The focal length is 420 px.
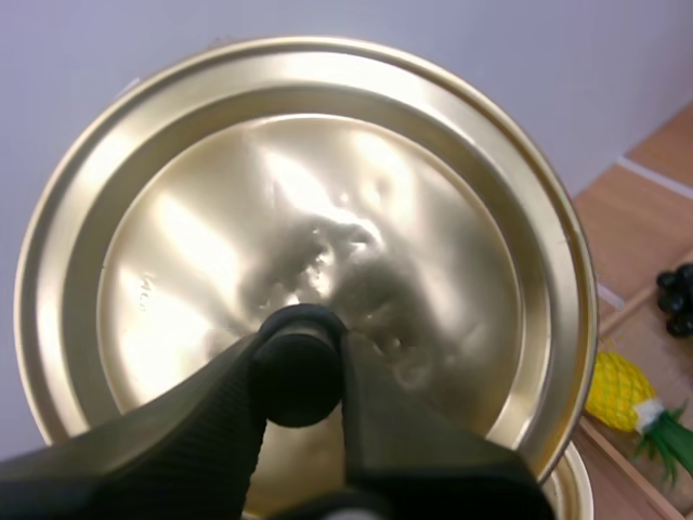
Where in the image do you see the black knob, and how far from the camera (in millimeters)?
(293, 363), 109 millimeters

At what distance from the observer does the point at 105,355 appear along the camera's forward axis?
0.498ft

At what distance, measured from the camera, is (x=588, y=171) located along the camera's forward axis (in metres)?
0.535

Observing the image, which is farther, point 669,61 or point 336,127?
point 669,61

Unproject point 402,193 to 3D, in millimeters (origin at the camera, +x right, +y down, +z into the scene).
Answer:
(17, -23, 151)

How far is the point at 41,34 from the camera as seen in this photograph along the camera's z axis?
20.3 cm

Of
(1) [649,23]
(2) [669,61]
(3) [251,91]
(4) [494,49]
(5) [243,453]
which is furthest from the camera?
(2) [669,61]

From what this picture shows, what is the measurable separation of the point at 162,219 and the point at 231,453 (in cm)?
9.0

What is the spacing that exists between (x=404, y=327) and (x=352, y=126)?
0.245 ft

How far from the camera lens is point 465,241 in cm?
15.3

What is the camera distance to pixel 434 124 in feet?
0.475

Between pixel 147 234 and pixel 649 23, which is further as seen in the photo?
pixel 649 23

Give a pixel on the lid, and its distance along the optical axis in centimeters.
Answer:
(324, 217), 15.1 centimeters

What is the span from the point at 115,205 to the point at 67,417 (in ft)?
0.246

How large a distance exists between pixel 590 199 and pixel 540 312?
1.529ft

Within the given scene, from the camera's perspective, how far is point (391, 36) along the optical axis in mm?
297

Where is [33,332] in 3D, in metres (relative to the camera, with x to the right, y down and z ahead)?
(-0.109, 0.025, 0.141)

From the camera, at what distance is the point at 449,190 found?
0.499 feet

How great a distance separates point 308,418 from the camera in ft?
0.368
